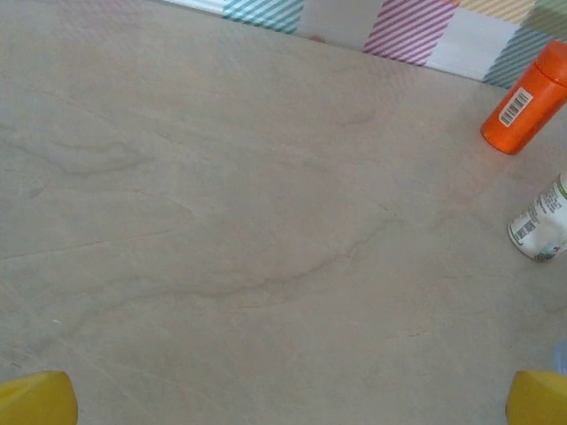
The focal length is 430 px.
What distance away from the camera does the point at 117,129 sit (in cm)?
33.7

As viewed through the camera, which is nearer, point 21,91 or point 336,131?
point 21,91

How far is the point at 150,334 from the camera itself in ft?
0.79

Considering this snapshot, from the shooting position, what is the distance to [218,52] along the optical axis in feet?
1.46

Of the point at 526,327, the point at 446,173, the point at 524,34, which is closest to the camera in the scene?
the point at 526,327

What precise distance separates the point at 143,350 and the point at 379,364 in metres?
0.14

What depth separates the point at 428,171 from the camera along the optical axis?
419 millimetres

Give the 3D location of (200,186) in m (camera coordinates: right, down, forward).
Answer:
(-0.061, -0.019, 0.324)

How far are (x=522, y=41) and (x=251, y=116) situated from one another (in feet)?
1.27

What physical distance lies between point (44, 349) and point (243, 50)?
35.1cm

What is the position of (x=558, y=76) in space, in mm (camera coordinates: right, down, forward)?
(263, -130, 412)

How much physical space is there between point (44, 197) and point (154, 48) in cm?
20.4

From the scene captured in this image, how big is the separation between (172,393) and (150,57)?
309 mm

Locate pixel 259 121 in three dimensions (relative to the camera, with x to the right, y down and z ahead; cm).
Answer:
(-2.2, -8.1, 39.2)

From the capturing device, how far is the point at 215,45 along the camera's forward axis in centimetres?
45.2

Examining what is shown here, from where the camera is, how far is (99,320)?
239 mm

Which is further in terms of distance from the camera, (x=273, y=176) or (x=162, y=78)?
(x=162, y=78)

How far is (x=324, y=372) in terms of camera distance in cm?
25.6

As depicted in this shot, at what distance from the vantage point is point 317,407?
241mm

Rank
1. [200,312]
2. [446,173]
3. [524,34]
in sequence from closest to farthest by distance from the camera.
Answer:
[200,312], [446,173], [524,34]

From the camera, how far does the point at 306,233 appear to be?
32.3cm

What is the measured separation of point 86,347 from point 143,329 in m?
0.03
